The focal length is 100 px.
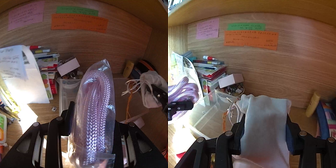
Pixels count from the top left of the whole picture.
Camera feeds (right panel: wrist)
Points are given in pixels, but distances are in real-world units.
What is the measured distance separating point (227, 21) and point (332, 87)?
0.466m

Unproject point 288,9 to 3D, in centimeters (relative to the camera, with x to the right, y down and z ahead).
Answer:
(9.9, -23.1, 21.6)

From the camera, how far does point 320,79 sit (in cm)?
27.4

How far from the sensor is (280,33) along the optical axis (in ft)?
0.883

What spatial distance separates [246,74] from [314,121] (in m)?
0.321

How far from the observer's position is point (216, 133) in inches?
10.02

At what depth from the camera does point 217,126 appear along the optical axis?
27.7cm

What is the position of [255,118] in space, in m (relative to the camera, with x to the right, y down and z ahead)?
(0.003, 0.035, 0.094)

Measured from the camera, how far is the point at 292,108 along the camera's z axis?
0.353 meters

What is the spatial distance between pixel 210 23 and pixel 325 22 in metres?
0.438

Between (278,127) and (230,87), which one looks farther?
(230,87)

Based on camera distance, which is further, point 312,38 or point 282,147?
point 312,38

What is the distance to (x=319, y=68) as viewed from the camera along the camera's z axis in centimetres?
26.2

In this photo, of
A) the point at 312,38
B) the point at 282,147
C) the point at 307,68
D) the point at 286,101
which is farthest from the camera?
the point at 307,68

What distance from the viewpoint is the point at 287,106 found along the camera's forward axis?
0.109 m

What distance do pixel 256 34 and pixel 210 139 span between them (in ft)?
1.040

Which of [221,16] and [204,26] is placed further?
[204,26]

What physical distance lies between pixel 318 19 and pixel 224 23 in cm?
33.1

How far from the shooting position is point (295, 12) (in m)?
0.215

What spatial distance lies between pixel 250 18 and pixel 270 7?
0.255 feet

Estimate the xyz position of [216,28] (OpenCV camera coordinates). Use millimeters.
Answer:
(-155, -232, 337)

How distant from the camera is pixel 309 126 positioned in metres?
0.267

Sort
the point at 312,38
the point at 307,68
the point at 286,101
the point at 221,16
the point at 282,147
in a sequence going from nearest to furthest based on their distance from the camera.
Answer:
1. the point at 282,147
2. the point at 286,101
3. the point at 312,38
4. the point at 307,68
5. the point at 221,16
